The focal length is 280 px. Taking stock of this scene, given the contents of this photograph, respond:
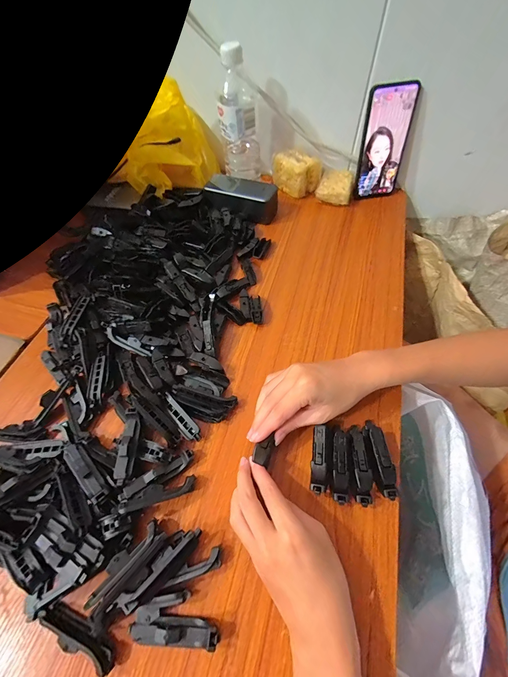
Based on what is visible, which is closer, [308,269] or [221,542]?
[221,542]

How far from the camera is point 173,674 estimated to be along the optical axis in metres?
0.219

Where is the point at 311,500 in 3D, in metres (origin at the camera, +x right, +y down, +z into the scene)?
(0.057, 0.163, 0.277)

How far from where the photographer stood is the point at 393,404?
322 millimetres

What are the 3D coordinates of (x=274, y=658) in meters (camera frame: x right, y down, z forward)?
(0.016, 0.256, 0.221)

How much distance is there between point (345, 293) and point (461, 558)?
13.02 inches

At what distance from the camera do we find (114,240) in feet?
1.406

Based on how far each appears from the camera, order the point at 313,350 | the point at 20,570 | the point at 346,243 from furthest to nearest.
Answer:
1. the point at 346,243
2. the point at 313,350
3. the point at 20,570

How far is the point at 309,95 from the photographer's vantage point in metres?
0.491

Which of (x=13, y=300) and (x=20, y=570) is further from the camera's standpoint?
(x=13, y=300)

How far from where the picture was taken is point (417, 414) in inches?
16.32

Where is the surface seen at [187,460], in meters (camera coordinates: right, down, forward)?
(-0.070, 0.128, 0.289)

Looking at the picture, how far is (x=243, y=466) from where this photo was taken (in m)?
0.276

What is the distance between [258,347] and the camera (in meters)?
0.376

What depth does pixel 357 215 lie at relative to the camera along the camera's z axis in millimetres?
520

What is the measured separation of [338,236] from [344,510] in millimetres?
426

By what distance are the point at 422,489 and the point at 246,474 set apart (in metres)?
0.313

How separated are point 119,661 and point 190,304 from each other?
359 mm

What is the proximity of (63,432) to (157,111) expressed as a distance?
0.534 meters

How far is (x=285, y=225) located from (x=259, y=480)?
0.428m

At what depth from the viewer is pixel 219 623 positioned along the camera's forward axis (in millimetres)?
232

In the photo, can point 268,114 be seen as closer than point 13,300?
No

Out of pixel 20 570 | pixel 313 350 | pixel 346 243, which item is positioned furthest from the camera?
pixel 346 243
